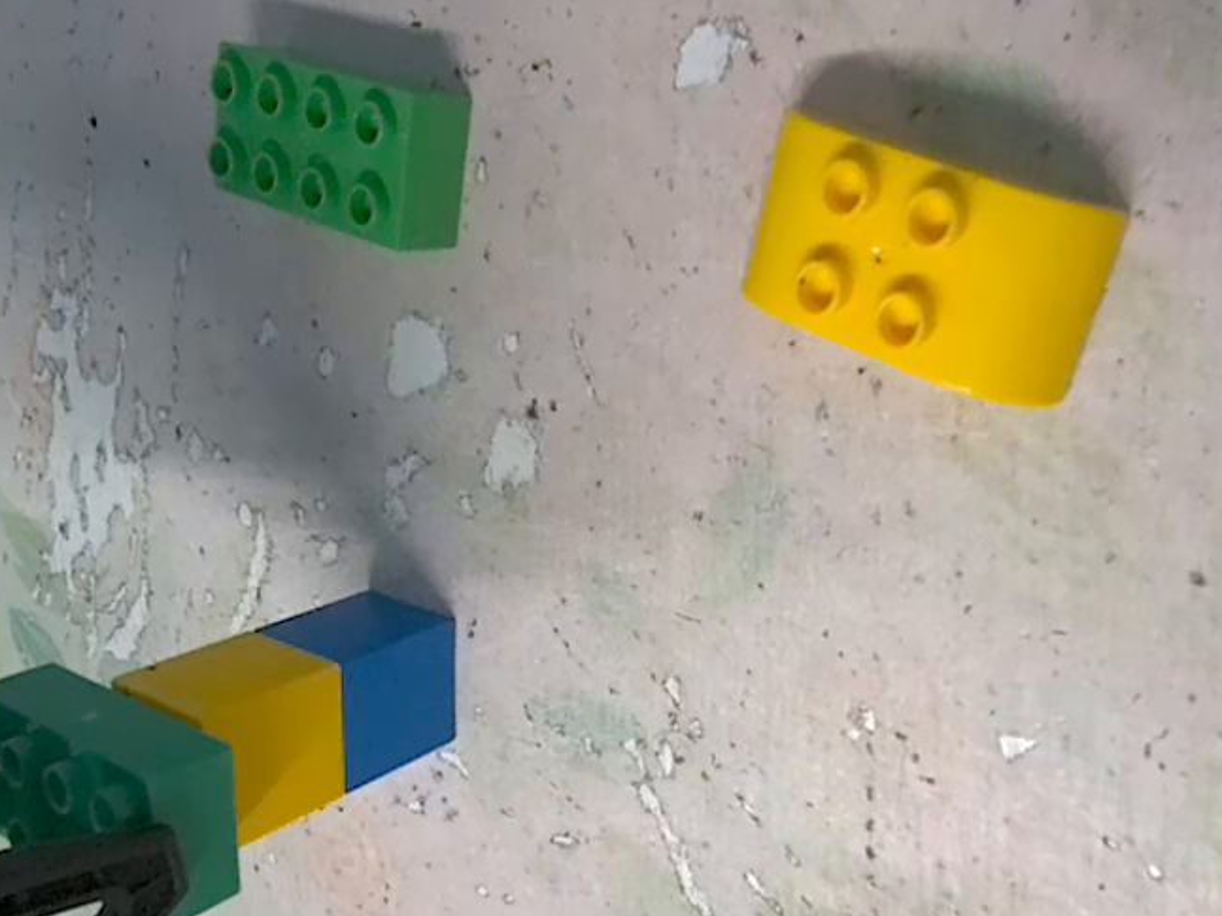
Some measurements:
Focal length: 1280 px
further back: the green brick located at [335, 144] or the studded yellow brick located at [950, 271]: the green brick
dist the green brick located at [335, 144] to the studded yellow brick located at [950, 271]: 14.5 cm
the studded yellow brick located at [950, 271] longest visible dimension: 5.7 cm
